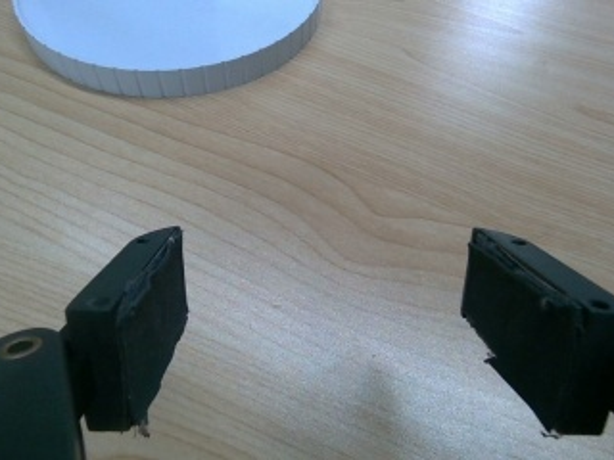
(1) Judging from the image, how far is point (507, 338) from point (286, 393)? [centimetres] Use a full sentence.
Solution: From point (507, 338) to point (286, 393) it is 7.4 cm.
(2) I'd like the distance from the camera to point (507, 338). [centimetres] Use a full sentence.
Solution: The camera is separated from point (507, 338) by 8.4 cm.
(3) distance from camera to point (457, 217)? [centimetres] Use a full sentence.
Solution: The range from the camera to point (457, 217) is 17.4 cm.
